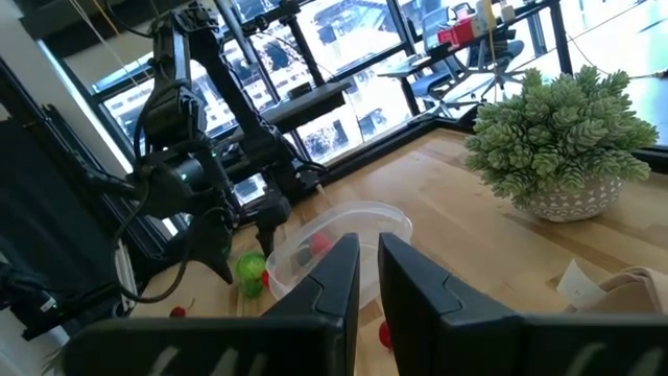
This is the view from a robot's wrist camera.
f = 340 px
Question: Estimate the distance between the camera and the spot at pixel <447, 46>. Answer in millimeters.
Answer: 2128 millimeters

Question: Estimate the distance between the camera and the spot at pixel <123, 355>. Answer in millimeters.
Answer: 36 millimeters

Question: Estimate the distance between the camera and the spot at pixel <259, 145>. Answer in millimeters.
Answer: 690 millimeters

Question: Estimate the distance between the camera and the spot at pixel <355, 182>. Answer in millimeters.
Answer: 723 millimeters

